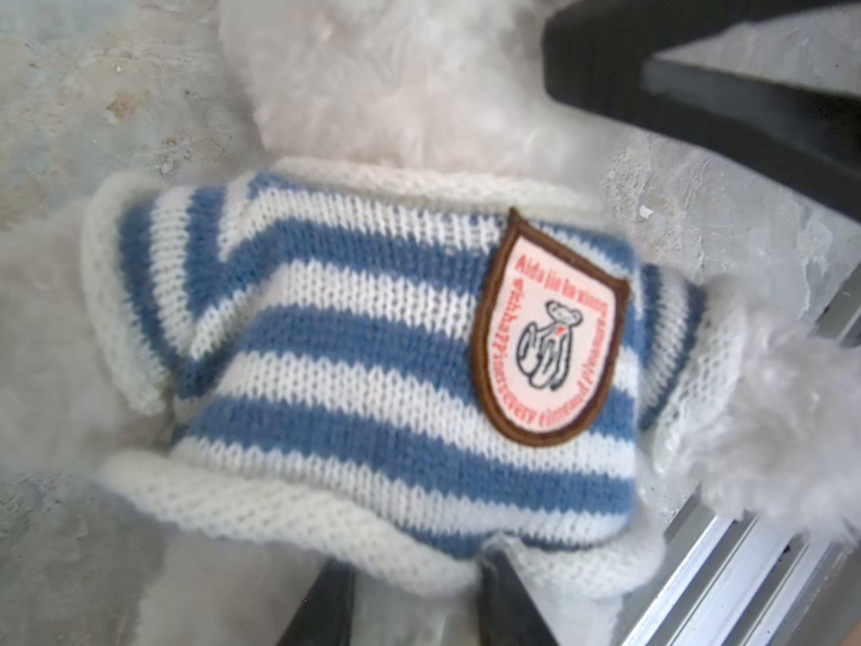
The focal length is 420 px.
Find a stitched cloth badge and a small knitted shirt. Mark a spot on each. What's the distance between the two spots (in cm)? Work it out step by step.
Stitched cloth badge: pixel (551, 310), depth ≈ 8.1 cm
Small knitted shirt: pixel (285, 297), depth ≈ 7.9 cm
Gap in the image plane ≈ 5.0 cm
Depth gap = 8.1 - 7.9 = 0.2 cm
Straight-line distance = √(gap in the image plane² + depth gap²) = √(5.0² + 0.2²) = 5.0 cm
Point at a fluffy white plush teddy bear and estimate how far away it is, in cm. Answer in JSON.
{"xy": [416, 363], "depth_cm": 7.7}
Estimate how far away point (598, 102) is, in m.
0.076
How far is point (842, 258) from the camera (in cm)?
22.4
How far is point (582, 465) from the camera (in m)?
0.082
